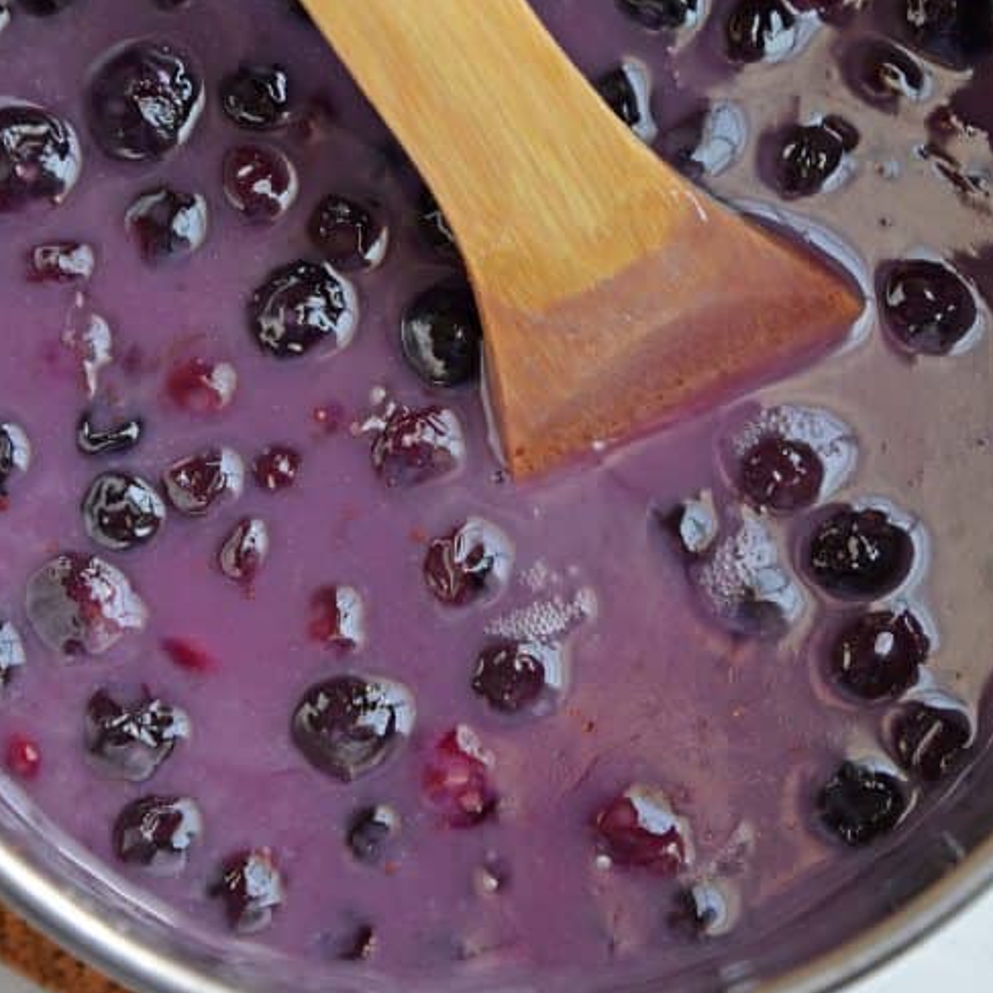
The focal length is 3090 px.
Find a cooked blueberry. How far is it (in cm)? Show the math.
Position in the image: (351, 724)
Edges: (292, 743), (412, 704)
Span in the image = √((412 − 292)² + (743 − 704)²) = 126 px
Physical span ≈ 1.5 cm
Distance from the camera = focal length × physical span ÷ span in the image = 3090 × 1.5 ÷ 126 = 36.8 cm
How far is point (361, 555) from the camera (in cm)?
37.3
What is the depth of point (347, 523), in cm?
37.3
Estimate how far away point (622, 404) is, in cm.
37.7
